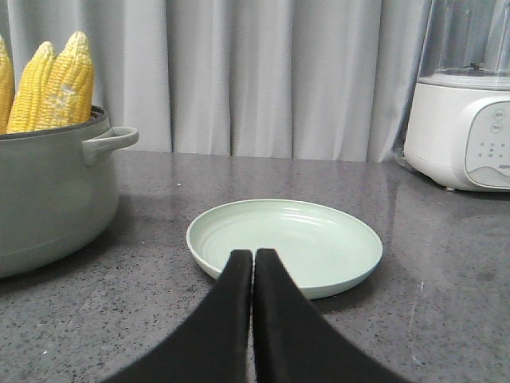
How far off is the pot from whoever took this picture in centimeters? Digits only.
=> 34.7
Does the green plate lie left or right of the jaws?
=> right
How far must the jaws travel forward to reach the level of the green plate in centimeters? Digits only.
=> 25.7
How far off is the corn at (24, 113) from the hand's fingertips in centimeters? Digits only.
=> 41.9
Give the lateral move that would center the gripper on the pot. (Unit: centimeters) Digits only. Count right as positive.
=> -16.9
